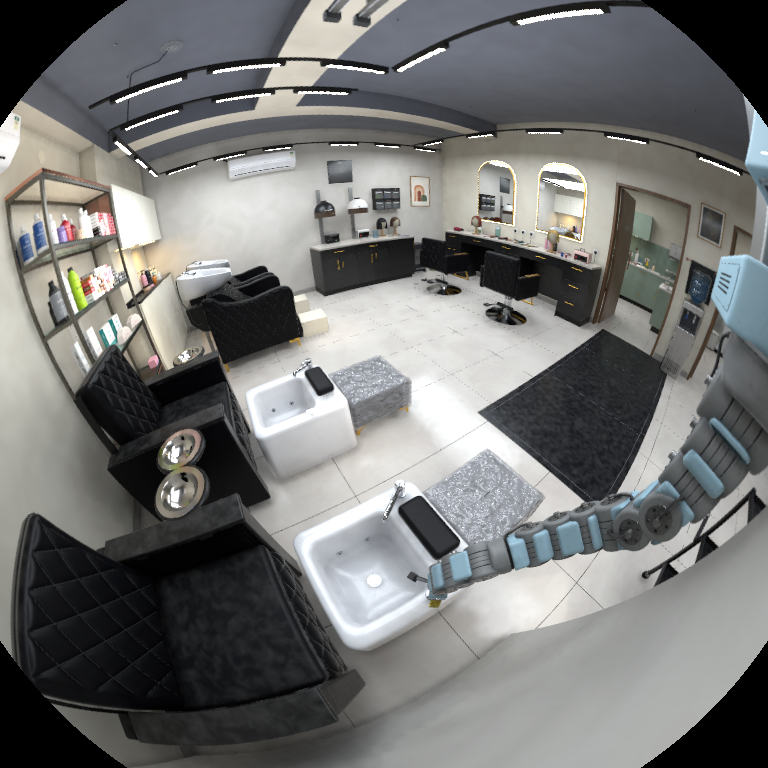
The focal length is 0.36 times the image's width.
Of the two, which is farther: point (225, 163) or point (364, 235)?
point (364, 235)

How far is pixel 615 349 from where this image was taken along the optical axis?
8.822 ft

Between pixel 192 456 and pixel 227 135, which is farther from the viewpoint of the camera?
pixel 227 135

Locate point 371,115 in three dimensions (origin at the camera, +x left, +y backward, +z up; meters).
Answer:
(0.162, -2.407, 3.473)

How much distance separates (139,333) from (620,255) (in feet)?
19.937

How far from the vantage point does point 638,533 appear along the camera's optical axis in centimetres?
27.9

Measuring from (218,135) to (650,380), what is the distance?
20.476ft

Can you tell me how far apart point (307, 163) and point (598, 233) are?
443.0cm

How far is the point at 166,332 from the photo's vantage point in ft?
8.144

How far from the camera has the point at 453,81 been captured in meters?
1.658

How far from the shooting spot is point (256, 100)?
4.872 feet

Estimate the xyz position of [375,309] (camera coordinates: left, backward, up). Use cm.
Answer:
(11.5, -368.9, 101.1)

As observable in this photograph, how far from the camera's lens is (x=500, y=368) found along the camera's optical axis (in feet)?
8.038

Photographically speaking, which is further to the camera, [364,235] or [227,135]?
[364,235]

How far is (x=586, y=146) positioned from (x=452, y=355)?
365.2 centimetres

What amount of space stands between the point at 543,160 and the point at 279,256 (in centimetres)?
444.3

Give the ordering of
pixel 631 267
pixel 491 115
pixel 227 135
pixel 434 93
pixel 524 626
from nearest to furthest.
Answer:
pixel 524 626
pixel 434 93
pixel 227 135
pixel 491 115
pixel 631 267

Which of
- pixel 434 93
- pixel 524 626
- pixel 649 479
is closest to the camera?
pixel 524 626

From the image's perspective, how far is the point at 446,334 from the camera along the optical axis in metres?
3.017

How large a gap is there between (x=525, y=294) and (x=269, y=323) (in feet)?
9.475

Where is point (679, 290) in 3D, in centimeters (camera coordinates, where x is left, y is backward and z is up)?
(-365.6, -188.9, 115.7)

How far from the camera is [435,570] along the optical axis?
0.573m

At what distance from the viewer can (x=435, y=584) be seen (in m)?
0.550
